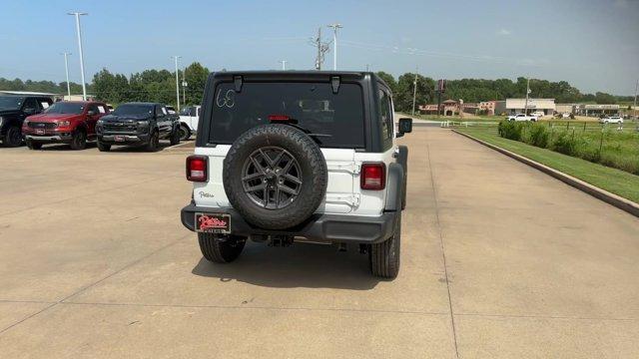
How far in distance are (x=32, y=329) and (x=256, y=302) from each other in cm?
169

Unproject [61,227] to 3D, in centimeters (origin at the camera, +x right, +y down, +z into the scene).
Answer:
(-350, 66, 656)

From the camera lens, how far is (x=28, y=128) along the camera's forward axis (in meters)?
17.0

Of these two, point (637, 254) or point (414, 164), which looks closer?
point (637, 254)

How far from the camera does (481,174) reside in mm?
12906

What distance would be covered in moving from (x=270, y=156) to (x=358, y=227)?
95 cm

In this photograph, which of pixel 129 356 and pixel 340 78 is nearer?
pixel 129 356

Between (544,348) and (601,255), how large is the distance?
2.86m

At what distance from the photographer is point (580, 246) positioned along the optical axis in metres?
6.07

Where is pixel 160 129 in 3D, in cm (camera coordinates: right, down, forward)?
(-601, -190, 1828)

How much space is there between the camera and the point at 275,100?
4.32m

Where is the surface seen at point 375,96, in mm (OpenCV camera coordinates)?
(491, -725, 4211)

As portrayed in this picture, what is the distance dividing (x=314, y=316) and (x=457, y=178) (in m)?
9.02

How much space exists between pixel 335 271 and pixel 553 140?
796 inches

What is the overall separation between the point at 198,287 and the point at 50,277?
4.96 feet

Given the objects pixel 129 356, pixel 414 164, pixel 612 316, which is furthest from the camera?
pixel 414 164

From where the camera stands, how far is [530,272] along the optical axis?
5059 mm

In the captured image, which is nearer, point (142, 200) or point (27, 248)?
point (27, 248)

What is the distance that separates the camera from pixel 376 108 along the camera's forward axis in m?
4.18

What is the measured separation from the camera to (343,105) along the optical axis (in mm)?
4199

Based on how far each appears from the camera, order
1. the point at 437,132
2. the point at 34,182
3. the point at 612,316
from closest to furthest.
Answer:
the point at 612,316 < the point at 34,182 < the point at 437,132

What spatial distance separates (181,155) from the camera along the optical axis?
16.8 m

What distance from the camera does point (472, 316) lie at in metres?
3.95
